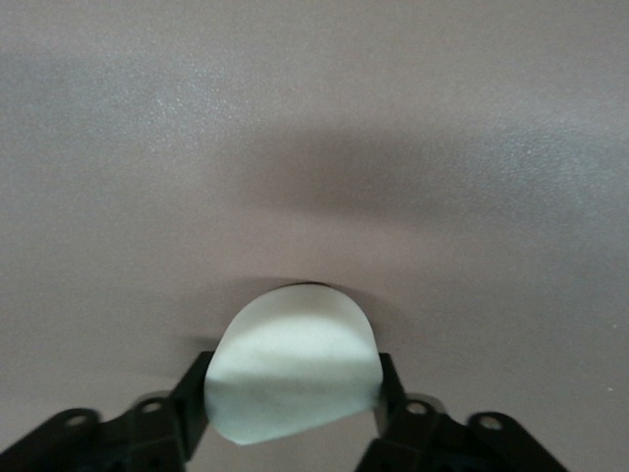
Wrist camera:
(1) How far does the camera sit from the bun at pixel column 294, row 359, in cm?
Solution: approximately 12.6 cm
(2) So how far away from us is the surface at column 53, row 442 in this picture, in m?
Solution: approximately 0.098 m
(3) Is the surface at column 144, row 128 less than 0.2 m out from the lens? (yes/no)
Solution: yes
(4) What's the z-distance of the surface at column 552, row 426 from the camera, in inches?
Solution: approximately 6.6 in
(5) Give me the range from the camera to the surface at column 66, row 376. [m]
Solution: approximately 0.162 m
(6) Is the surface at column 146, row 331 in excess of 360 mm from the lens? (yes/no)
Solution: no
